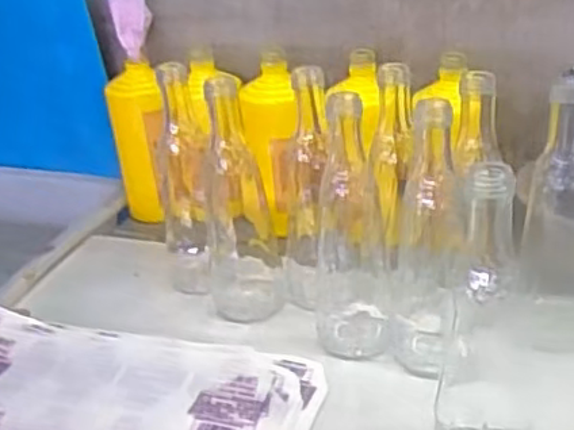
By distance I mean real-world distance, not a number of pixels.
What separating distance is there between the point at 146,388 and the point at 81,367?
2.75 inches

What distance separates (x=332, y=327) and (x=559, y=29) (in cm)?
36.4

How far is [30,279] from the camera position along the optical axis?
2.596 ft

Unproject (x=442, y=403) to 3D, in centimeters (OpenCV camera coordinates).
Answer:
(10.7, 13.0, 52.8)

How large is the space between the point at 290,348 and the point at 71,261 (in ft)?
0.964

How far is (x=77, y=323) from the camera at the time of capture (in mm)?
737

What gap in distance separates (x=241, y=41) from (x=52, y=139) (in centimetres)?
35.4

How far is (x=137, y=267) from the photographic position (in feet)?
2.615

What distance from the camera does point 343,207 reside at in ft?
2.012

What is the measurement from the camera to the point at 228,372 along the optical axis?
62.5 cm

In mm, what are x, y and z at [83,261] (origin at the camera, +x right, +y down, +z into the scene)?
(-213, 49, 821)

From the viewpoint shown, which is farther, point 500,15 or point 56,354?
point 500,15

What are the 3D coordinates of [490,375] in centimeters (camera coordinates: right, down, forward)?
(14.9, 11.8, 55.9)

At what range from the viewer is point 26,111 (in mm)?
1039

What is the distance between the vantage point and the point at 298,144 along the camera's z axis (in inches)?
26.21

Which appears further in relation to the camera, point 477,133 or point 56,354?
point 56,354

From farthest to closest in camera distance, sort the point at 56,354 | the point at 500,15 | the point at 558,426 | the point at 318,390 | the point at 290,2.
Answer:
1. the point at 290,2
2. the point at 500,15
3. the point at 56,354
4. the point at 318,390
5. the point at 558,426

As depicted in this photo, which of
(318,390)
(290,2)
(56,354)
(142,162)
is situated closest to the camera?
(318,390)

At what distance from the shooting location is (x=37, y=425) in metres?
0.589

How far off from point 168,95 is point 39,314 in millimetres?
246

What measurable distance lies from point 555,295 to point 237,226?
0.918 feet

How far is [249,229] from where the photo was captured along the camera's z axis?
2.295 feet

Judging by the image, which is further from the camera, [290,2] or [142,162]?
[142,162]
